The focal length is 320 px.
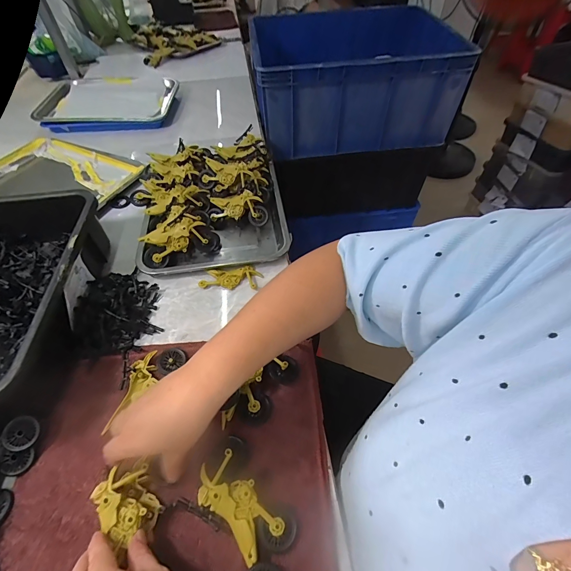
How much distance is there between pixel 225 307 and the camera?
1.628 ft

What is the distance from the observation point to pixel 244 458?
1.134ft

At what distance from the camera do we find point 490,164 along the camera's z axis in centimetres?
158.8

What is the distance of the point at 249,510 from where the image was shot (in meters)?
0.317

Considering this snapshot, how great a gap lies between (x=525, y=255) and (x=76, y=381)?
50.0cm

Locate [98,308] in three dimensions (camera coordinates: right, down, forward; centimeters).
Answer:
(-26.4, 3.3, 45.2)

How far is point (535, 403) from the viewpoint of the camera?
185 mm

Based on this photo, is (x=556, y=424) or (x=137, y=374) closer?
(x=556, y=424)

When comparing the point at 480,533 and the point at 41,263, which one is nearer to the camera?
the point at 480,533

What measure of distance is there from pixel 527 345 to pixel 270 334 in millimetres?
198

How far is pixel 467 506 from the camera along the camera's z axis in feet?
0.657

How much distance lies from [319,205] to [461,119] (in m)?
1.871

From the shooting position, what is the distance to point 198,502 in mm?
322

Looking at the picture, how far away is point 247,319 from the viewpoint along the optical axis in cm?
30.5

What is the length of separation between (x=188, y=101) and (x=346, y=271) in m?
0.907

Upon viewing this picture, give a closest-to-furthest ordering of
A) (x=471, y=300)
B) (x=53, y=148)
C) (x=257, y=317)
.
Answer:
(x=471, y=300), (x=257, y=317), (x=53, y=148)

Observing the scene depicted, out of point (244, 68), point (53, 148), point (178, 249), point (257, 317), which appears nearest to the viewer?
point (257, 317)

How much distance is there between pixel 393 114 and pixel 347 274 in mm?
706

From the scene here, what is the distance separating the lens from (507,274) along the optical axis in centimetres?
21.8

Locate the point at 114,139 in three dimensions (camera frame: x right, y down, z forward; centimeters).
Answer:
(-45.9, -39.3, 86.0)

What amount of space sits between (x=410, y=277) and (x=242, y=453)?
10.06 inches

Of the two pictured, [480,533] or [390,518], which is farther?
[390,518]

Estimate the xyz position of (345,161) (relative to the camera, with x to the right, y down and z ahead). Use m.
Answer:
(0.180, -0.371, 0.961)
